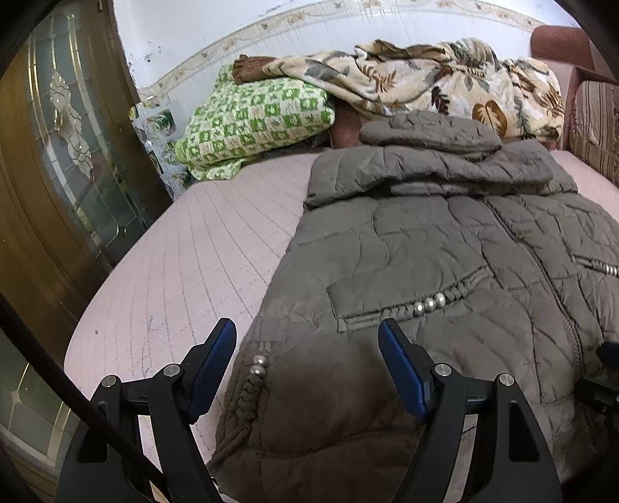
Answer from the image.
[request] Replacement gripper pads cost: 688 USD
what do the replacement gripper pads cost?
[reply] The replacement gripper pads cost 688 USD.
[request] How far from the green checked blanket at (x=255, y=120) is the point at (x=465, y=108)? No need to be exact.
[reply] 578 mm
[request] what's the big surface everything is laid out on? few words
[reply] a bed with a pink quilted cover
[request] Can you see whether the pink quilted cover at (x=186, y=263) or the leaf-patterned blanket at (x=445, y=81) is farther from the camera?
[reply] the leaf-patterned blanket
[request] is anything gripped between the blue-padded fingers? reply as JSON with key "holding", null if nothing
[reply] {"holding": null}
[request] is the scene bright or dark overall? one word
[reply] Bright
